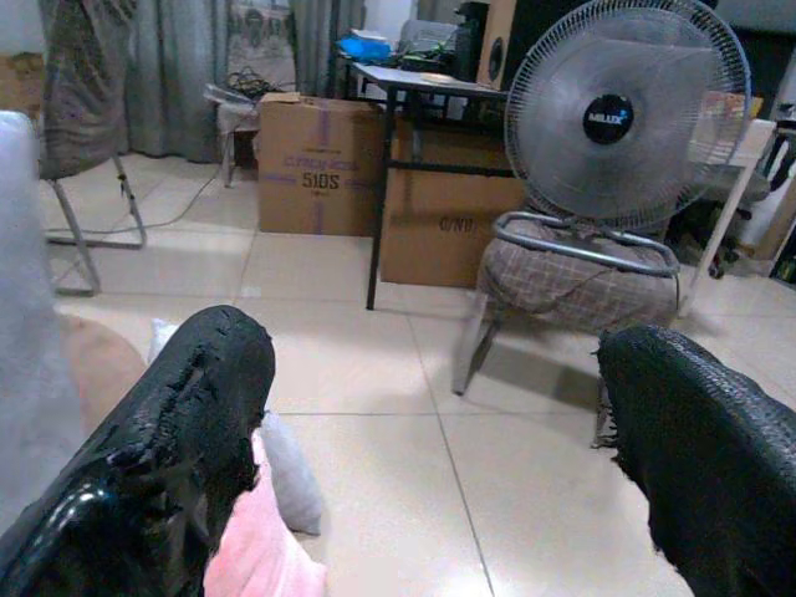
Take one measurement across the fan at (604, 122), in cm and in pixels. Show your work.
True size ≈ 46.2 cm
Edge pixels: (509, 100), (731, 152)
Size in the image = √((731 − 509)² + (152 − 100)²) = 228 px
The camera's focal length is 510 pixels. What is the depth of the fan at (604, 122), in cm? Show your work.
Depth = focal length × true size / size in the image = 510 × 46.2 / 228 = 103.3 cm
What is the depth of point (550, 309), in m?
1.058
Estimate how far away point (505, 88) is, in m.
1.348
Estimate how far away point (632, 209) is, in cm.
111.1
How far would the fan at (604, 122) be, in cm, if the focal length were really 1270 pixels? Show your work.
Depth = focal length × true size / size in the image = 1270 × 46.2 / 228 = 257.3 cm
